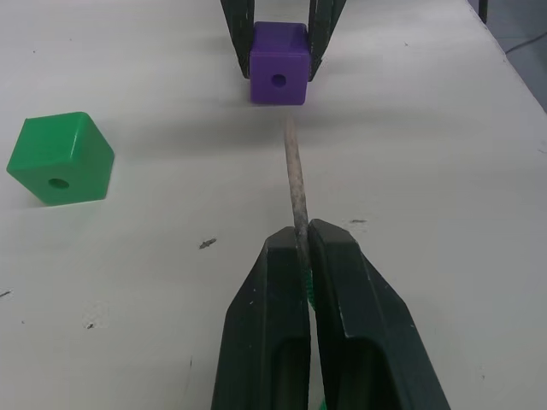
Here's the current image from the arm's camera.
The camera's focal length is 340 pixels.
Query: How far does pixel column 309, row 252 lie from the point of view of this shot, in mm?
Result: 92 mm
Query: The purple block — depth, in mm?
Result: 165 mm
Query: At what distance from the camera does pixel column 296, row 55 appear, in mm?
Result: 158 mm
